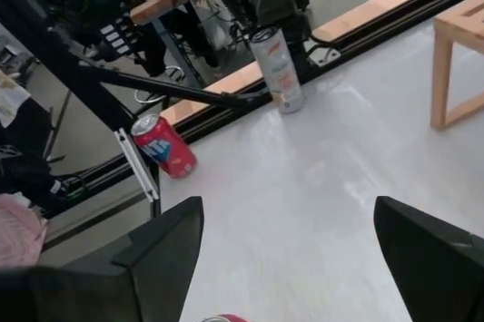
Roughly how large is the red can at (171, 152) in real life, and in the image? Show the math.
True size ≈ 13.0 cm
Edge pixels: (138, 119), (190, 171)
Size in pixels = √((190 − 138)² + (171 − 119)²) = 74 px
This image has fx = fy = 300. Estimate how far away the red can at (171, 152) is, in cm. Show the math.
Distance = focal length × true size ÷ size in pixels = 300 × 13.0 ÷ 74 = 52.7 cm
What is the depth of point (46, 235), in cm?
217.0
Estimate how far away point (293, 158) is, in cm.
50.2
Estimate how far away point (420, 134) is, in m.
0.435
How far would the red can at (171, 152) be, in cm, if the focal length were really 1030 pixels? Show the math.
Distance = focal length × true size ÷ size in pixels = 1030 × 13.0 ÷ 74 = 180.9 cm
